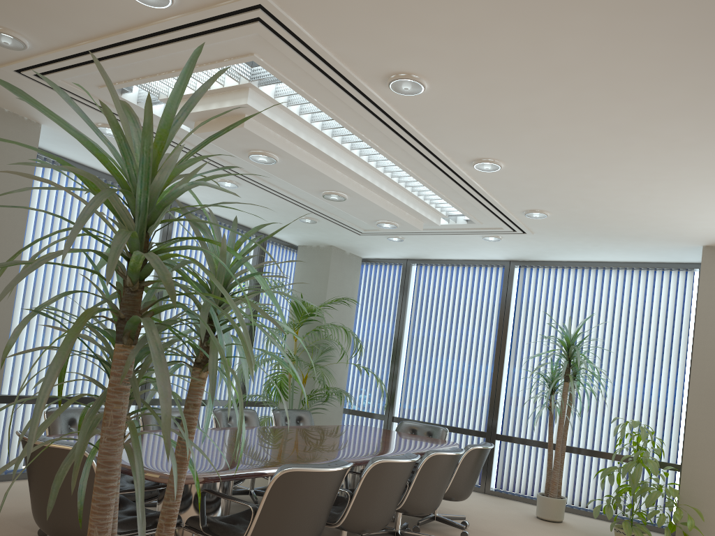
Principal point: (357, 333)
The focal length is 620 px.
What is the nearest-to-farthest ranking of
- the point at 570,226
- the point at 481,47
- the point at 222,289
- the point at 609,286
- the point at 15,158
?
the point at 222,289
the point at 481,47
the point at 15,158
the point at 570,226
the point at 609,286

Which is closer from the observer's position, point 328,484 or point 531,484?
point 328,484

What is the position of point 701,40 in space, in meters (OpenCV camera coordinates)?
(1.52, -1.30, 2.72)

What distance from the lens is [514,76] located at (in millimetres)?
3245

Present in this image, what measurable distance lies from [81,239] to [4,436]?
2025 mm

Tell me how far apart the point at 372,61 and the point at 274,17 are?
58 cm

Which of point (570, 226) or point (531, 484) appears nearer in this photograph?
point (570, 226)

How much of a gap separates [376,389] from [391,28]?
258 inches

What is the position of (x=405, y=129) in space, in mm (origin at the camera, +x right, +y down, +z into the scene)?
(320, -1364, 4116)

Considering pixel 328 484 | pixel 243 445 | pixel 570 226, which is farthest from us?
pixel 570 226

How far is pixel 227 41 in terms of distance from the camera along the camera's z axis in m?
3.25

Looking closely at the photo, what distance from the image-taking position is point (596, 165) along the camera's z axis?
4.36 meters

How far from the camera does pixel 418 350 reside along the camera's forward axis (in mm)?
8735

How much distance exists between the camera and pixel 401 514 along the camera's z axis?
5.07 metres

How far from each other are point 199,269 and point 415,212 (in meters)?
3.04

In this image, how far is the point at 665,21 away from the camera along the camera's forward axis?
262 centimetres

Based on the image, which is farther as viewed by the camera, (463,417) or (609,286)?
(463,417)

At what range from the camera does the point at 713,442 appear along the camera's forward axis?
5925mm

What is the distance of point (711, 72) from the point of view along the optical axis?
117 inches

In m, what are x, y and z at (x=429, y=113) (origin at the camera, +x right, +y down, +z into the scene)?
(0.45, -1.37, 3.84)

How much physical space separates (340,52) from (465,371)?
570 cm

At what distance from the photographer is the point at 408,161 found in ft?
15.6

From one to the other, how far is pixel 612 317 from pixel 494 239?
1888 mm
